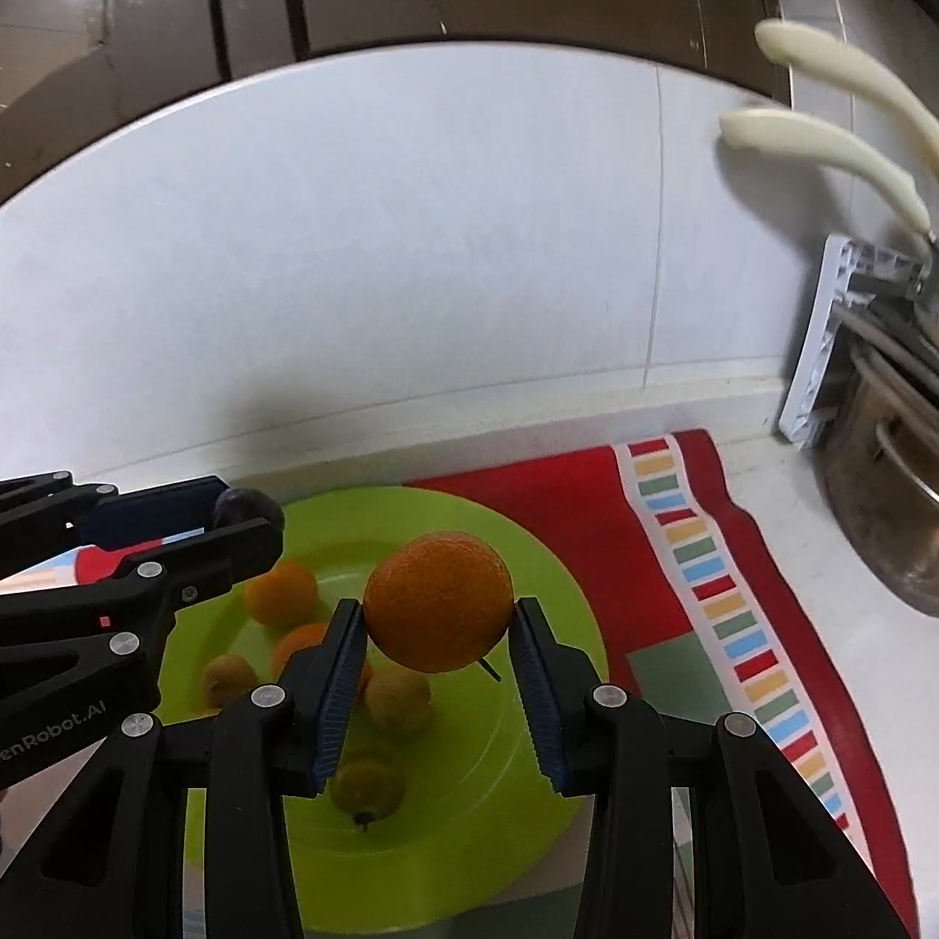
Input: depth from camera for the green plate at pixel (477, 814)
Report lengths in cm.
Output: 13.2 cm
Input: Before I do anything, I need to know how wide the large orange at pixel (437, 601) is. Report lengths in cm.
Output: 3.7 cm
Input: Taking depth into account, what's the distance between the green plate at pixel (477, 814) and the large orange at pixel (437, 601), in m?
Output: 0.098 m
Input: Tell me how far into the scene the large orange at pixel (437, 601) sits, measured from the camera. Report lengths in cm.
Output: 9.9 cm
